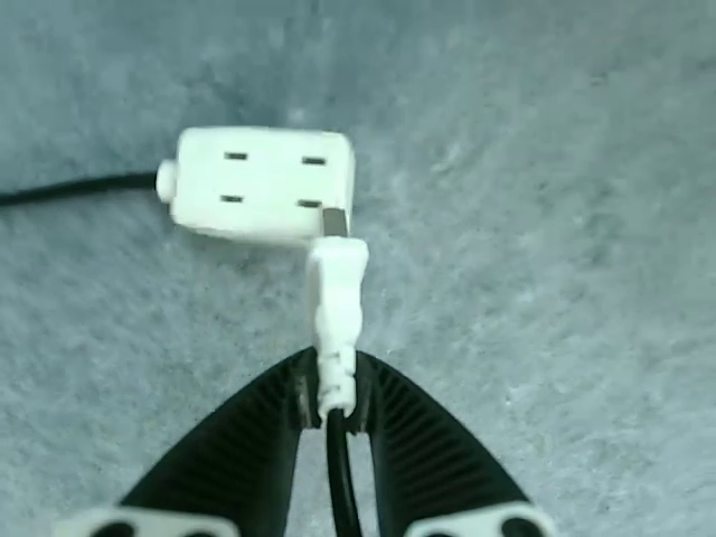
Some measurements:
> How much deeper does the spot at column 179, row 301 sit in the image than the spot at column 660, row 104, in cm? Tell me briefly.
3 cm behind.
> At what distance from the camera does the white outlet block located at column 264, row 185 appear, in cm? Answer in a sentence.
It's 14 cm away.
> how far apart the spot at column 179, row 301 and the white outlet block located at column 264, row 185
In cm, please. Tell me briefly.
Estimated: 6 cm.
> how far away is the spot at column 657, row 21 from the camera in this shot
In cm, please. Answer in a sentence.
The camera is 14 cm from the spot at column 657, row 21.
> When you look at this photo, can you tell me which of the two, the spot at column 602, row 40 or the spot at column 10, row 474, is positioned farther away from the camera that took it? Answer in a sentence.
I think the spot at column 10, row 474.
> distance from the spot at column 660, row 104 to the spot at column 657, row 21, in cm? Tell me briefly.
Around 2 cm, point to point.
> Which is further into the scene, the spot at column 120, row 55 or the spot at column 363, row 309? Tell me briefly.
Farther: the spot at column 363, row 309
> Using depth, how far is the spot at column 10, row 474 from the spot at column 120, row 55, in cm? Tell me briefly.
19 cm or so.
